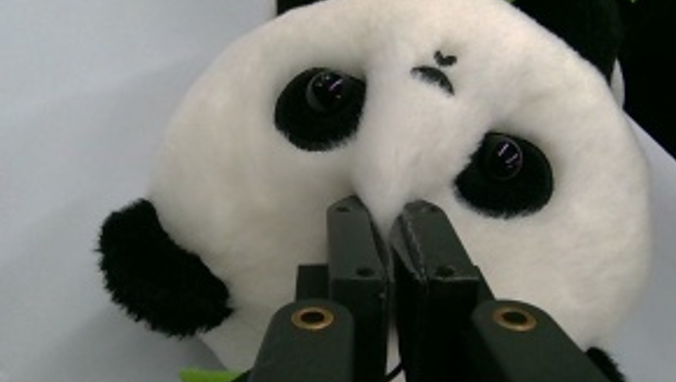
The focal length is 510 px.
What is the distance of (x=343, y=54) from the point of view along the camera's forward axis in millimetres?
110

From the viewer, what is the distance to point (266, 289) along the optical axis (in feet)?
0.39

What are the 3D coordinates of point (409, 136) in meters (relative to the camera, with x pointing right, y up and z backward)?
(0.014, 0.011, -0.101)

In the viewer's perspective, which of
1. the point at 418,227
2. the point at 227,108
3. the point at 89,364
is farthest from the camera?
the point at 89,364

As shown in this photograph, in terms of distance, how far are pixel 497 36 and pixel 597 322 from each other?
0.220ft

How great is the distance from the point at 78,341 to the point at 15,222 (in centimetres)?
4.2

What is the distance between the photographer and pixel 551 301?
10.4 cm

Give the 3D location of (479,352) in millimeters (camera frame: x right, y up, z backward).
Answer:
(19, -22, -67)

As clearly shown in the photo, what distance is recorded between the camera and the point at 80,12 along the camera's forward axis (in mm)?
214

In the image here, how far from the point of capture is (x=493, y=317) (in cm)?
7.0

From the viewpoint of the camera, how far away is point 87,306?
15.0cm

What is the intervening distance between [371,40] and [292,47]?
0.058ft

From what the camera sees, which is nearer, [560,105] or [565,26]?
[560,105]

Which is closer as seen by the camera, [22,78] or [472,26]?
[472,26]

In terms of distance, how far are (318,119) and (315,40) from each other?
0.054 feet

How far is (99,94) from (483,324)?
178 mm

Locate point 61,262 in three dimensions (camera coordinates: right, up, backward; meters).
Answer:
(-0.085, -0.022, -0.154)

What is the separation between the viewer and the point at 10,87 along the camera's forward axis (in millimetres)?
178

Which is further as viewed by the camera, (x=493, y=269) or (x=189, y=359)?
(x=189, y=359)

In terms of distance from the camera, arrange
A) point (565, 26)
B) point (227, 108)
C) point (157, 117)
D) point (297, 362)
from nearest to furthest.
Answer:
point (297, 362)
point (227, 108)
point (565, 26)
point (157, 117)

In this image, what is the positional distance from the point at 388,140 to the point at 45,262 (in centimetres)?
11.5

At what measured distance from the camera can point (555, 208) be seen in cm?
10.5

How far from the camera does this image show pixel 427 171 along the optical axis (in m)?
0.10
